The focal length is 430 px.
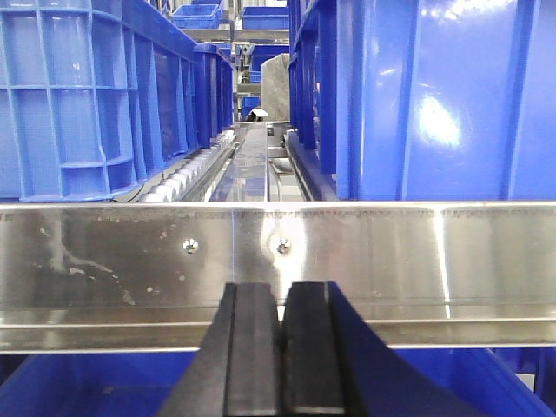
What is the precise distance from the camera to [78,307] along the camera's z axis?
26.6cm

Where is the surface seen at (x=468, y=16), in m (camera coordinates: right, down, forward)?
(0.117, -0.109, 0.263)

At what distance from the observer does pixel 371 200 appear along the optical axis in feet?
0.921

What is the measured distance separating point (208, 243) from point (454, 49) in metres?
0.194

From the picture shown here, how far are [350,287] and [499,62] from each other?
168 millimetres

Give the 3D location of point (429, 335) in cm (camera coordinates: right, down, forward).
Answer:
(9.5, 8.7, 26.8)

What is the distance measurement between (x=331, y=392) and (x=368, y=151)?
0.221 meters

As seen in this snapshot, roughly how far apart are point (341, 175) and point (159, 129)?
22.6cm

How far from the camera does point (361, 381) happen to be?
73 millimetres

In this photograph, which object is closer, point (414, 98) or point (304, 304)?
point (304, 304)

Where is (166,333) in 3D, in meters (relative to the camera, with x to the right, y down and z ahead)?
(-0.068, 0.084, 0.265)

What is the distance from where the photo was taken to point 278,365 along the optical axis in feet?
0.273

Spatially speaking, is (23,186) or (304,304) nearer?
(304,304)

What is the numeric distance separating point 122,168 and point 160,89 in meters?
0.153

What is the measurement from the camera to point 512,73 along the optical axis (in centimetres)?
27.2

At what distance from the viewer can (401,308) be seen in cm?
26.9

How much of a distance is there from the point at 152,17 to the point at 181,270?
257 mm

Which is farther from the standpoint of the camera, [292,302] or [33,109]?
[33,109]

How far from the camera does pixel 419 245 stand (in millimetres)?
268

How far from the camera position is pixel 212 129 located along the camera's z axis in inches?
31.88

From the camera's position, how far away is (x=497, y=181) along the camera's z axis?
28.2 centimetres
